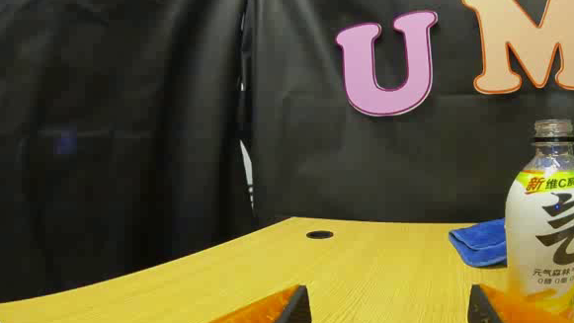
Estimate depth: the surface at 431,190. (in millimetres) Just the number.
654
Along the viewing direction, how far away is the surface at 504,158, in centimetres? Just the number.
55.8
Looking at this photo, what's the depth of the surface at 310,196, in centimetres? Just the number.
79.6
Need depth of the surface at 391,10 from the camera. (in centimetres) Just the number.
69.3
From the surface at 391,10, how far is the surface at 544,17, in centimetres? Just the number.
39.0
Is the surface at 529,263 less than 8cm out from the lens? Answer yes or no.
No
